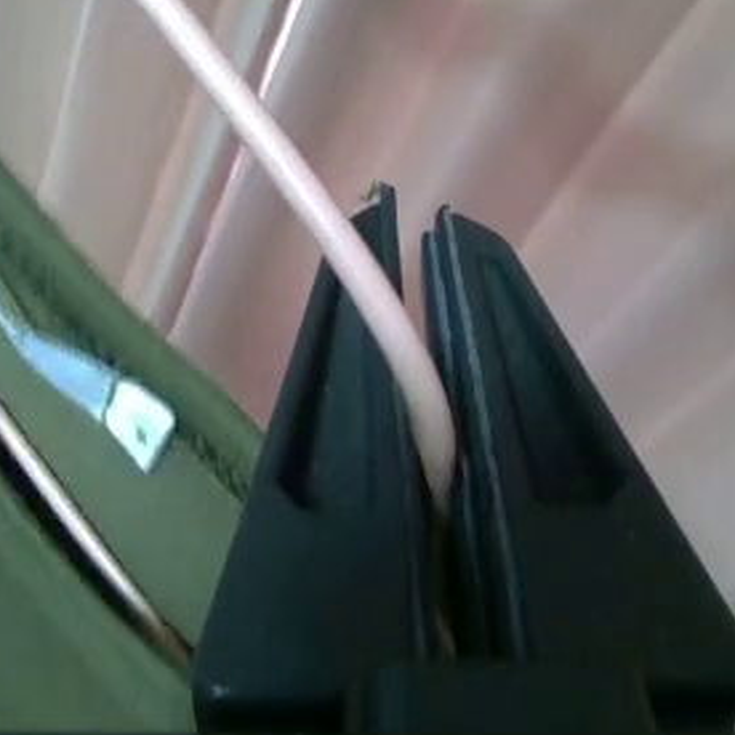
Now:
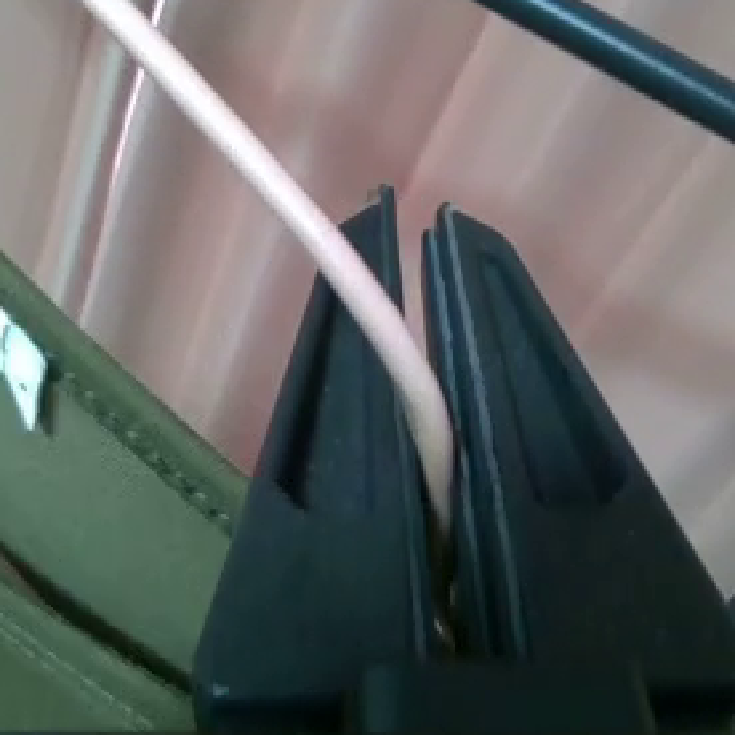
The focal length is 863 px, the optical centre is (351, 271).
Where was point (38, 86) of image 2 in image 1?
out of view
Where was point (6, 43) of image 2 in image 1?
out of view
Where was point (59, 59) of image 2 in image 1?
out of view
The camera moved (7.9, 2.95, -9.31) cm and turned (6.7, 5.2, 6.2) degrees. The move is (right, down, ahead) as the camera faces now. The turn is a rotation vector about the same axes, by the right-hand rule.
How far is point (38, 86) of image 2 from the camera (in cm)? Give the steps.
Same point in image 1: out of view, so can't triangulate
Depth ≈ 85.6 cm
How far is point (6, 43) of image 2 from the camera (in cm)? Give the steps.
Same point in image 1: out of view, so can't triangulate
Depth ≈ 83.2 cm
